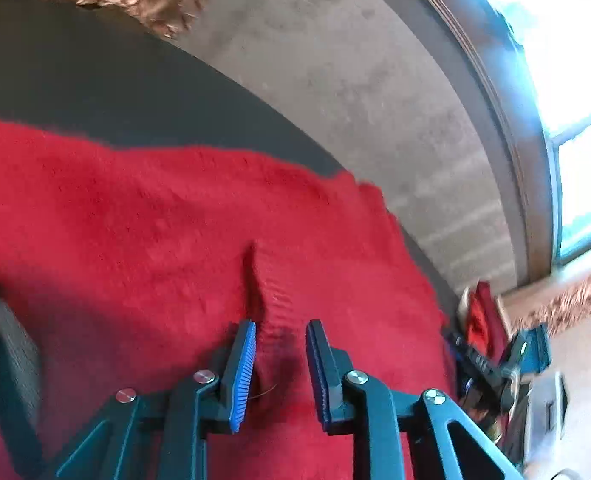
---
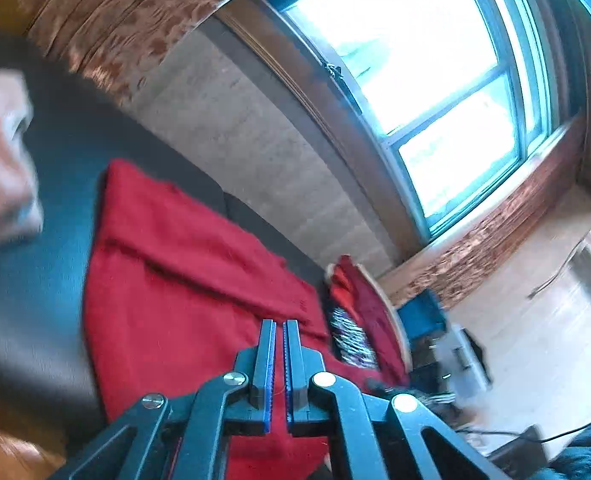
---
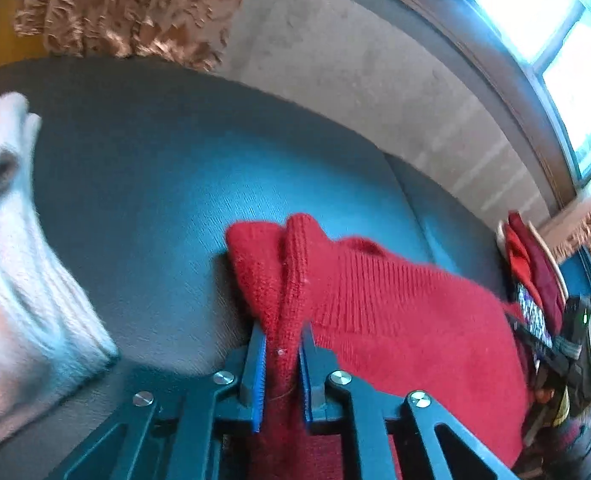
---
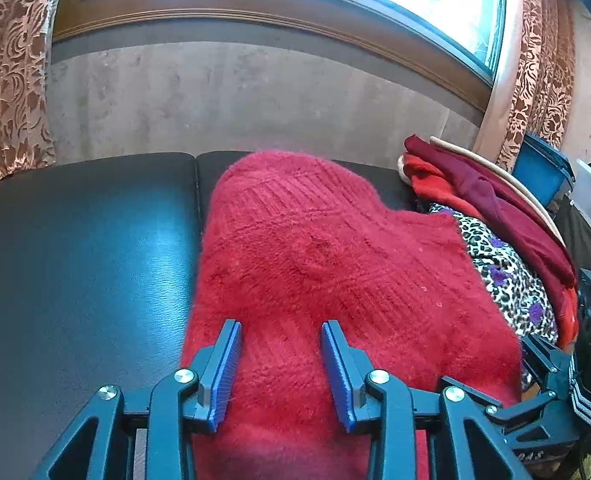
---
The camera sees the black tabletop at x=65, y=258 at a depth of 0.201 m.
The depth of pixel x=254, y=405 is 0.094 m.
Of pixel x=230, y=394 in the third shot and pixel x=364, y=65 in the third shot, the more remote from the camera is pixel x=364, y=65 in the third shot.
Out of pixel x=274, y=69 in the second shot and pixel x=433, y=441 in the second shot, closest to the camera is pixel x=433, y=441 in the second shot.
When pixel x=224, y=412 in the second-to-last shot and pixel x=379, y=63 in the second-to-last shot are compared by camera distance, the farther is pixel x=379, y=63 in the second-to-last shot.
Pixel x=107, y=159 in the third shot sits 0.159 m from the camera.
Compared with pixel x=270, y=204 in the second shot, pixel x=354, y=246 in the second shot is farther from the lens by 0.249 m.
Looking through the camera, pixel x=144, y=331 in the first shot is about 0.091 m away.
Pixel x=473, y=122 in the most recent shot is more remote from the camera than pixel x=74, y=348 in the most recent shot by 0.620 m.
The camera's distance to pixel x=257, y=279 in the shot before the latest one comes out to 0.122 m.
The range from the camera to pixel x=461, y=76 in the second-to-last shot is 0.451 m.
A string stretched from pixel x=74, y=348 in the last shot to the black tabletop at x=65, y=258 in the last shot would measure 0.118 m.
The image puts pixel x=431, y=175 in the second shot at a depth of 1.102 m.
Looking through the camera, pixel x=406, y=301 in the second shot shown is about 1.300 m away.
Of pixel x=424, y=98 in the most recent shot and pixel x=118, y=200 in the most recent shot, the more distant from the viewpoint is pixel x=424, y=98 in the most recent shot.
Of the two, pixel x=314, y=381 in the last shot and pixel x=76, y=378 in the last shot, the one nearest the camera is pixel x=314, y=381 in the last shot.
